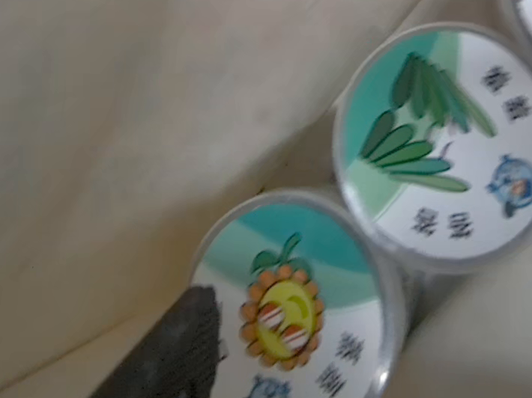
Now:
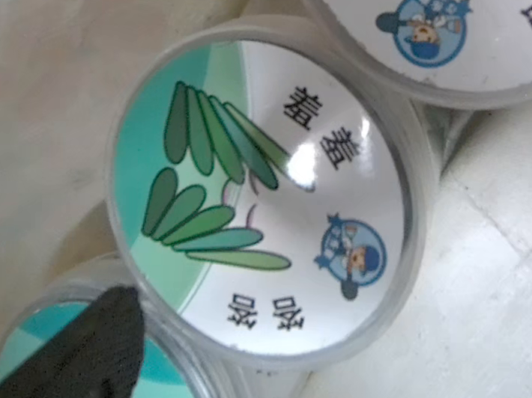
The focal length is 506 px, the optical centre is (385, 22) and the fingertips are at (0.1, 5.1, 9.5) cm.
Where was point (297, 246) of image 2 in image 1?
[476, 175]
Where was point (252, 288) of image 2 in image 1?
[436, 204]
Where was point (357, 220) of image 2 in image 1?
[521, 160]
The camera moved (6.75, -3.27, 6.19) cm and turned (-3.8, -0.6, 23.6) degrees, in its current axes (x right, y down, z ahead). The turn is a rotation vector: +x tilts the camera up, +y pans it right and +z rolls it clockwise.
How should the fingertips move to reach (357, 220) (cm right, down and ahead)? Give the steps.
Match in image 1: (521, 160)
Lens distortion: small
Corrected for the turn = (521, 160) rotated by (3.8, 0.6, -23.6) degrees = (562, 60)
Parallax in x = 562 − 357 = 205 px
Pixels from centre = 562 − 385 = 177 px
Depth = (focal length × move right − pixels from centre × move ahead) / parallax = (506 × 6.75 − 177 × 6.19) / 205 = (3415.5 − 1095.63) / 205 = 2319.87 / 205 = 11.3 cm
Right of the camera ≈ -0.6 cm
Down from the camera ≈ 4.1 cm
From the fingertips = (right, down, depth) − fingertips = (-0.6, 4.1, 11.3) − (0.1, 5.1, 9.5) = (-0.7, -1.0, 1.8) cm
Between the fingers? no
